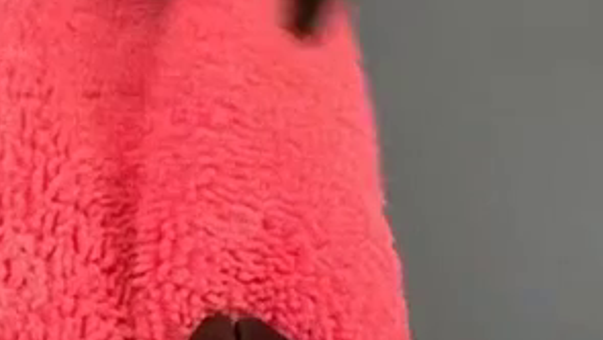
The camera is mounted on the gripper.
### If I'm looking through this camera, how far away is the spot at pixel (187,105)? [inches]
5.0in

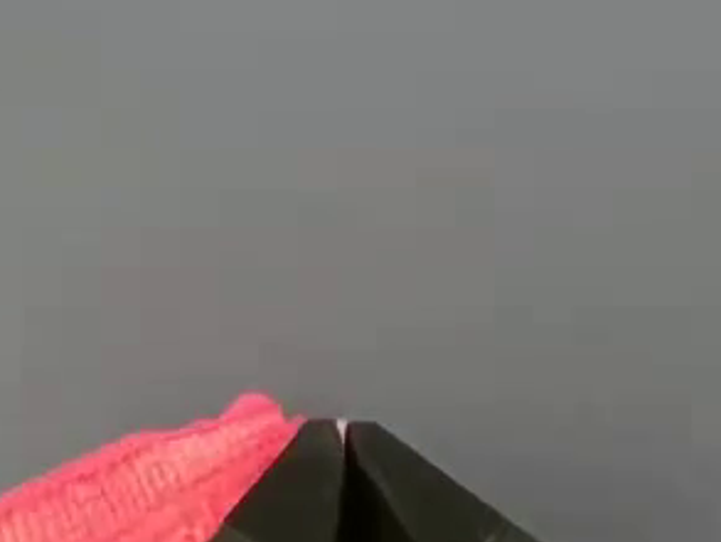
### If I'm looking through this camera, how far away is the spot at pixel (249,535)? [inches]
2.8in

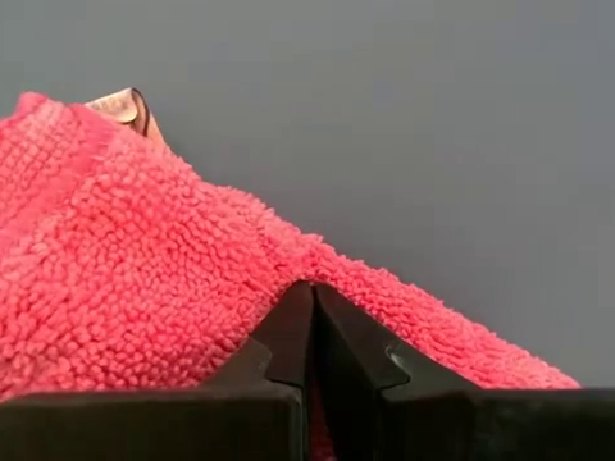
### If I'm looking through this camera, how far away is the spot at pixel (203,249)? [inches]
3.9in

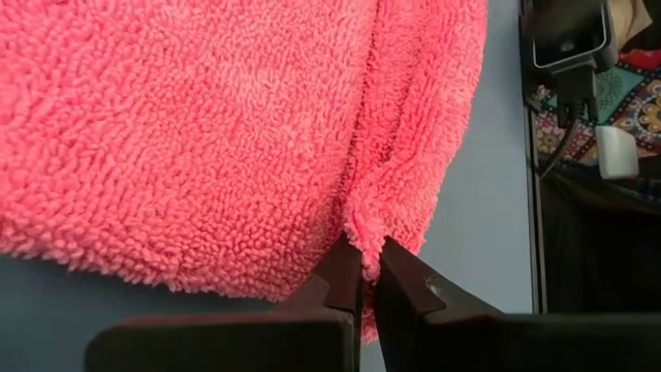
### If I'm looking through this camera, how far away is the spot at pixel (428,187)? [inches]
4.4in

